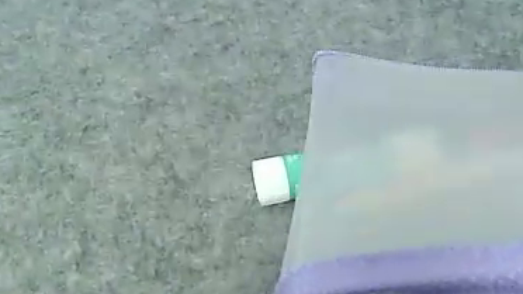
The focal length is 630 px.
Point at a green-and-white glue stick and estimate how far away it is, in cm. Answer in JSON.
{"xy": [276, 173], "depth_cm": 26.8}
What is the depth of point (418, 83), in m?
0.30
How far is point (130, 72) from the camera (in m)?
0.31
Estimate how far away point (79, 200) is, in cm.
27.6
